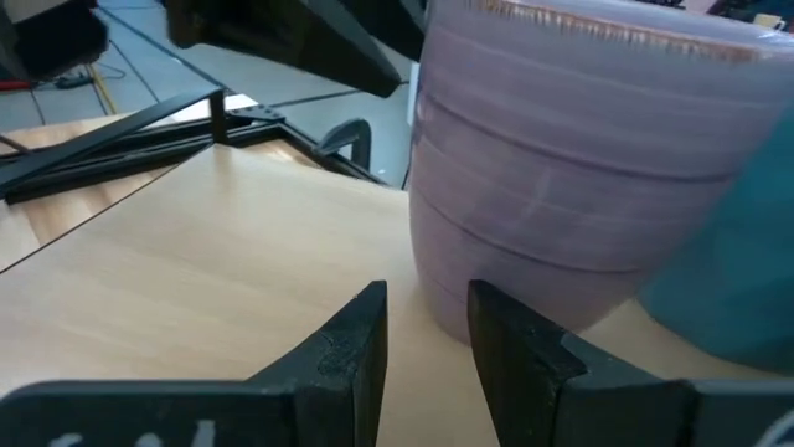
Sideways, where's the lavender ribbed mug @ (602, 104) compared to the fingertips, in cm? Reply in plain English.
=> Close to 2.8 cm right.
To point directly at the lavender ribbed mug, which way does the arm need to shift in the wrist camera view, upward or downward? Reply in plain English.
=> That's a move up.
